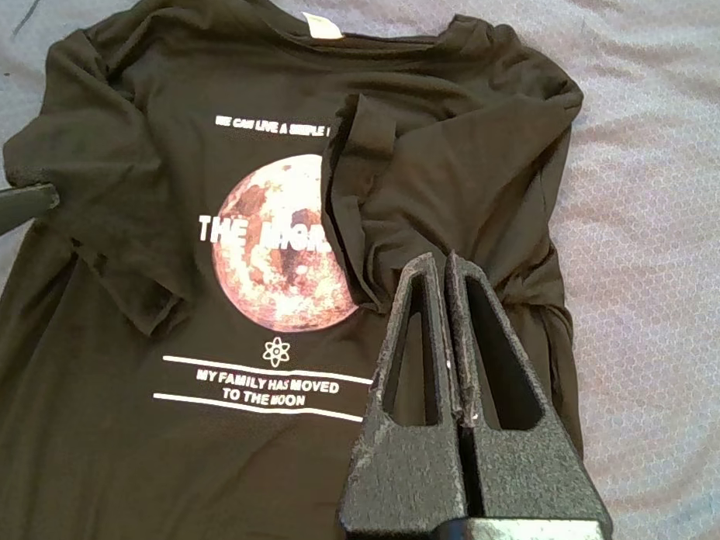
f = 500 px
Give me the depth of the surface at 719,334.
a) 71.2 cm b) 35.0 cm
b)
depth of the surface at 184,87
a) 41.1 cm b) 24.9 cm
a)
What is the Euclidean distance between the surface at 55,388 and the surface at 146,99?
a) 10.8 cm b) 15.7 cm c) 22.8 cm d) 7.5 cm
c)
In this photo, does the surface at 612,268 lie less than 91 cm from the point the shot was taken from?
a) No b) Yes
b)
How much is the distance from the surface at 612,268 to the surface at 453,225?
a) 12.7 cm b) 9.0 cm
a)
